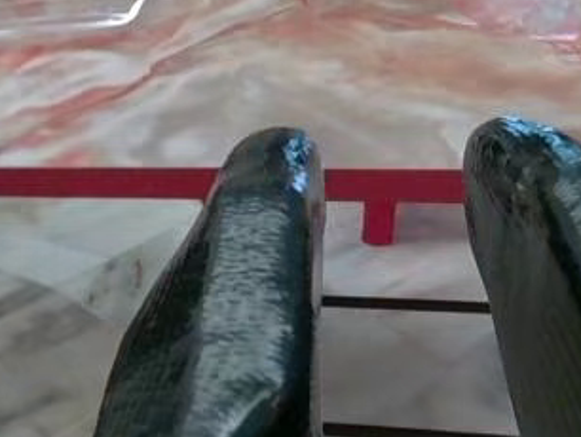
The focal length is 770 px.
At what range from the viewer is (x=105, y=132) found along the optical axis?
405mm

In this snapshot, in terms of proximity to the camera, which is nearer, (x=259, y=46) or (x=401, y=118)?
(x=401, y=118)

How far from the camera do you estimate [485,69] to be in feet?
1.346

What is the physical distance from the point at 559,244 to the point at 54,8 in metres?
0.576

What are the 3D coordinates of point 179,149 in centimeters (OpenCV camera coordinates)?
(-5.4, -3.4, 37.9)

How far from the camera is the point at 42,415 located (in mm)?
1229

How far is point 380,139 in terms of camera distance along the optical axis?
363 mm

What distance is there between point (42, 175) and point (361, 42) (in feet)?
0.655

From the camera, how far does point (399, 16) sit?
49.0 cm

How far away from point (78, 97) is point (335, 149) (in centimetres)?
16.8

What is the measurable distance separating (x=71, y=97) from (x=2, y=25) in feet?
0.536

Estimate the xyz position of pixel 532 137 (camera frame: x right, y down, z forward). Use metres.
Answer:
(0.027, -0.009, 0.085)

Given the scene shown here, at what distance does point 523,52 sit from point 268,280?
0.393m

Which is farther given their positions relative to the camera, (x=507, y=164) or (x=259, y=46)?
(x=259, y=46)

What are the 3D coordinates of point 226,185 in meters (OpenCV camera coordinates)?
(-0.007, -0.004, 0.080)

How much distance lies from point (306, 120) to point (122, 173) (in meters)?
0.094

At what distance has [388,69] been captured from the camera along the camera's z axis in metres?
0.425

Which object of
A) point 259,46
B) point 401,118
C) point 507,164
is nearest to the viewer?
point 507,164

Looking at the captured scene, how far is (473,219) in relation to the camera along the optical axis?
0.096 metres

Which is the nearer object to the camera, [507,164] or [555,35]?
[507,164]

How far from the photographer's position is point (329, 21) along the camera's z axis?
0.495 meters

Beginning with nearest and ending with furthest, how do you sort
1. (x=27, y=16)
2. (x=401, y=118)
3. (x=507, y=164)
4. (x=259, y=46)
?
(x=507, y=164) → (x=401, y=118) → (x=259, y=46) → (x=27, y=16)

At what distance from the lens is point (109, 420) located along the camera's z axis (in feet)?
0.222
